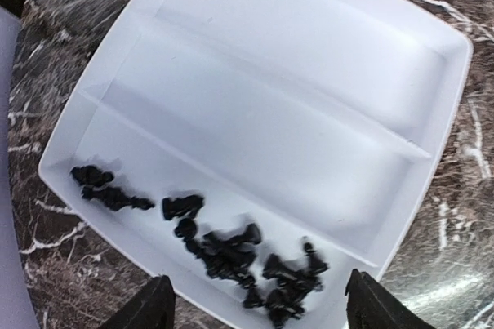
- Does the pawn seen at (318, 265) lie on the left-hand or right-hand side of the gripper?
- right
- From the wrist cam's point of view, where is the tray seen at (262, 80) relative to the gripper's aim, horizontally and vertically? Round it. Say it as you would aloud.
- right zero centimetres, up four centimetres
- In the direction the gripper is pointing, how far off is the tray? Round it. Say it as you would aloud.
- fifteen centimetres
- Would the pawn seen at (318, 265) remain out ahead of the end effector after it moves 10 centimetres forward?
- no
